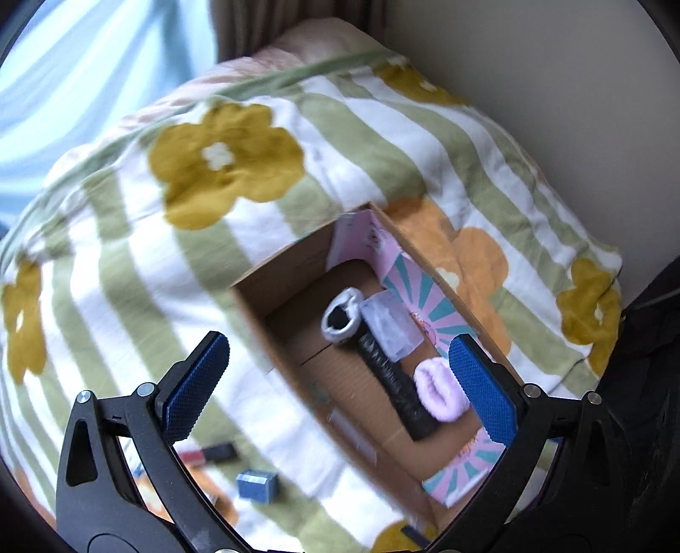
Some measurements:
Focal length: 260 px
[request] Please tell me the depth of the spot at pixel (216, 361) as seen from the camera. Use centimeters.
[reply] 9.4 cm.
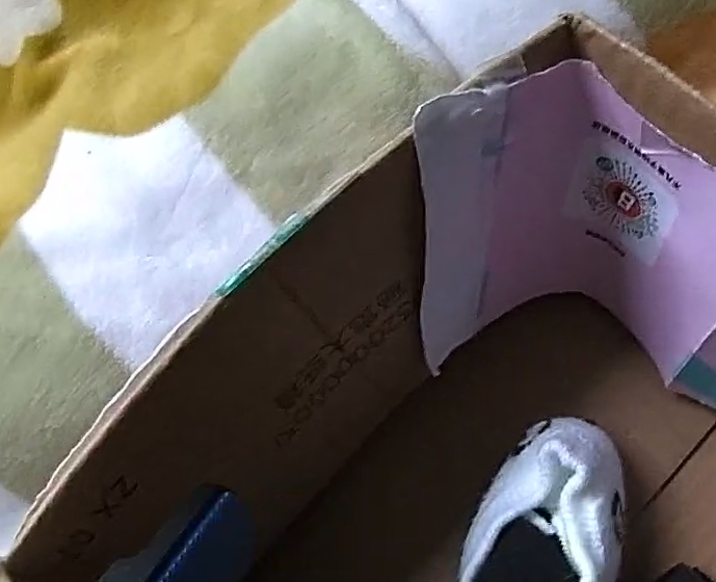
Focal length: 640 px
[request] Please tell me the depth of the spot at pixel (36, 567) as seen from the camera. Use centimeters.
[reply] 11.2 cm.
